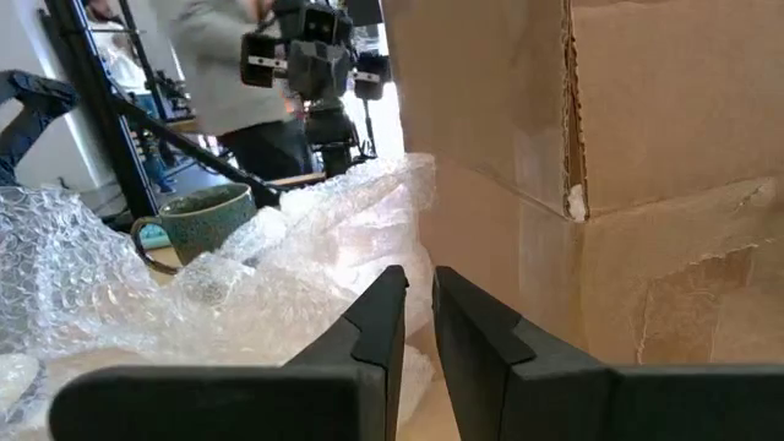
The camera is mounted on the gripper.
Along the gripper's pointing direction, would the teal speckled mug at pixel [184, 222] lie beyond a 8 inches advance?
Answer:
Yes.
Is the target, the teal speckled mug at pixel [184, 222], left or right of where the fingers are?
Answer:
left
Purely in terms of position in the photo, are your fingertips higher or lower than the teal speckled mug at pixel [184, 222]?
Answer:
Lower.
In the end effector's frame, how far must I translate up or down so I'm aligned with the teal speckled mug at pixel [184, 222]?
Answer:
4.2 inches down.
